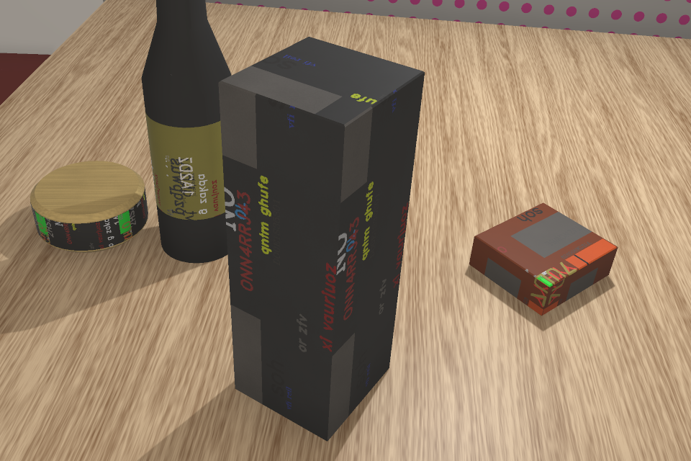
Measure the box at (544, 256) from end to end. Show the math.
Real size ≈ 8.0 cm
Edge pixels: (499, 224), (587, 287)
Apparent size = √((587 − 499)² + (287 − 224)²) = 108 px
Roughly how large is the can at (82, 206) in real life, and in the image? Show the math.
Real size ≈ 8.2 cm
Edge pixels: (33, 213), (146, 199)
Apparent size = √((146 − 33)² + (213 − 199)²) = 114 px
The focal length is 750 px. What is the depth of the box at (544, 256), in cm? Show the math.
Distance = focal length × real size / apparent size = 750 × 8.0 / 108 = 55.6 cm
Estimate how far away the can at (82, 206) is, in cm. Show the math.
Distance = focal length × real size / apparent size = 750 × 8.2 / 114 = 53.9 cm
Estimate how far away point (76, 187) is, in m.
0.575
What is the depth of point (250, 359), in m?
0.439
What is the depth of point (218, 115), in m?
0.502
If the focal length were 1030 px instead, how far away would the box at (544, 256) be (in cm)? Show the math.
Distance = focal length × real size / apparent size = 1030 × 8.0 / 108 = 76.3 cm
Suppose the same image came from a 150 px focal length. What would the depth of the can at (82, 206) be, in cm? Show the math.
Distance = focal length × real size / apparent size = 150 × 8.2 / 114 = 10.8 cm
